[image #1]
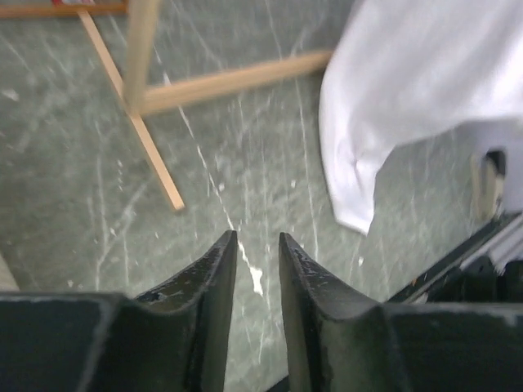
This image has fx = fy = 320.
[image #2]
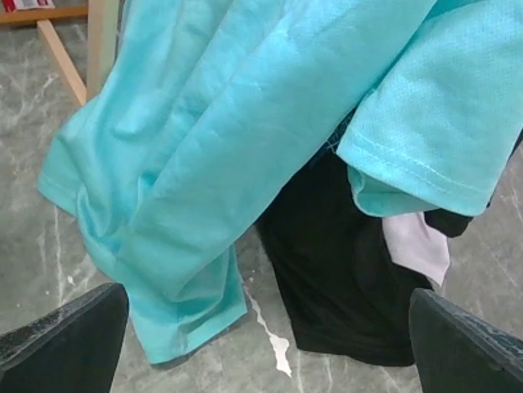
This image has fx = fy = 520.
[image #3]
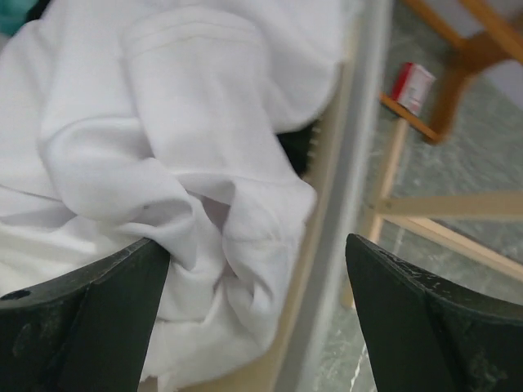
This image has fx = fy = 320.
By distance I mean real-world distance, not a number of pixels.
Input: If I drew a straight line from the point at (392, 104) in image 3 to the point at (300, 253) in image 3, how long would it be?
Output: 0.325 m.
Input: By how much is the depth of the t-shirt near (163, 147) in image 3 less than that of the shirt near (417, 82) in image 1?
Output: 0.259 m.
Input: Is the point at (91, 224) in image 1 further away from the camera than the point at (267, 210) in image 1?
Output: No.
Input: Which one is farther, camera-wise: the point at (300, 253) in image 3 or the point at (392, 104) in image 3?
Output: The point at (392, 104) in image 3.
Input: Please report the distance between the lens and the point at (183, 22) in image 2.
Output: 0.384 m.
